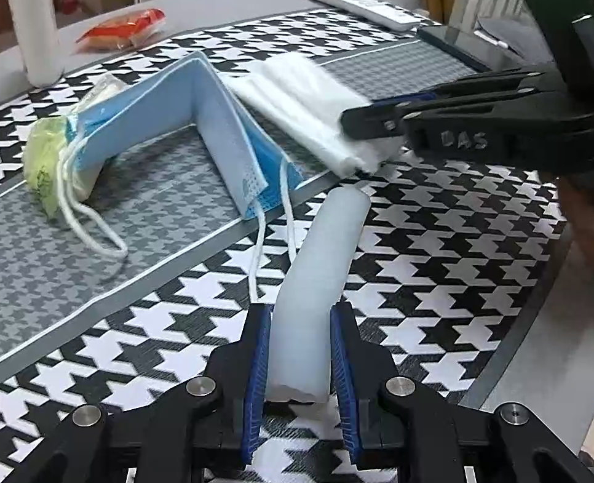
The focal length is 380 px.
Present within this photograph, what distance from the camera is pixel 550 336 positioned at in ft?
0.495

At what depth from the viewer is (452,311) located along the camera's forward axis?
0.158m

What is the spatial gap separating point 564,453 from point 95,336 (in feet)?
0.511

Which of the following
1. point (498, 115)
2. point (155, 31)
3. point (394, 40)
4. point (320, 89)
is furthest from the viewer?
point (394, 40)

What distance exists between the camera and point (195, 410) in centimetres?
7.3

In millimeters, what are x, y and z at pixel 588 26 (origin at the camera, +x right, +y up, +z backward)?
(98, 69, -82)

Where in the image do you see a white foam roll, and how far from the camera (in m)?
(327, 268), 0.148 m

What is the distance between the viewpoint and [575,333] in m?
0.152

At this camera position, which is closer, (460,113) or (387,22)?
(460,113)

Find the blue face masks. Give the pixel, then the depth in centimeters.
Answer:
[198,120], 20.8 centimeters

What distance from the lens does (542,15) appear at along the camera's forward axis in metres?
0.092

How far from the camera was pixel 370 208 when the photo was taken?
193 mm

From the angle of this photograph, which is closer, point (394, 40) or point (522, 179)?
point (522, 179)

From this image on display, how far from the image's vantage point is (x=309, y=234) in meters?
0.165

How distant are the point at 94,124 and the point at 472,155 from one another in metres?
0.159

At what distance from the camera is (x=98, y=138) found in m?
0.151

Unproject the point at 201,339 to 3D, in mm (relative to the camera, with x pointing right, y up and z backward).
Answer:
(-37, -38, -140)

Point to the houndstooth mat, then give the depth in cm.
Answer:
[419,268], 17.1 cm

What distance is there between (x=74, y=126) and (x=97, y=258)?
6.2 cm

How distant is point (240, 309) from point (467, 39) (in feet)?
1.393
